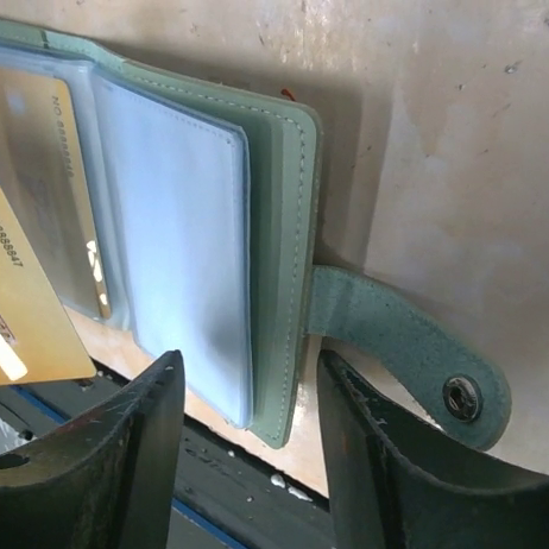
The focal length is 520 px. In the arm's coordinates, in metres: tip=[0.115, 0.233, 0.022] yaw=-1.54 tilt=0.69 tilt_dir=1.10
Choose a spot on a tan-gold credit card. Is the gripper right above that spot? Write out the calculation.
Tan-gold credit card: pixel (21, 100)
Going straight down, the gripper lands at: (251, 359)
Gap right in the picture: about -0.092 m
Gap up in the picture: about 0.061 m
Picture right, in the arm's axes = (cos(yaw), sin(yaw)) = (cos(-1.54), sin(-1.54)) = (0.031, -1.000)
Picture up, in the arm's axes = (-sin(yaw), cos(yaw)) = (1.000, 0.031)
Move = gap right * picture right + gap up * picture up = -0.092 * (0.031, -1.000) + 0.061 * (1.000, 0.031) = (0.058, 0.094) m
Target = tip + move = (0.115, 0.233) + (0.058, 0.094) = (0.173, 0.327) m
Length of the move = sqrt(0.058^2 + 0.094^2) = 0.110 m
Lined up (within 0.02 m)? 0.110 >= 0.02, so no
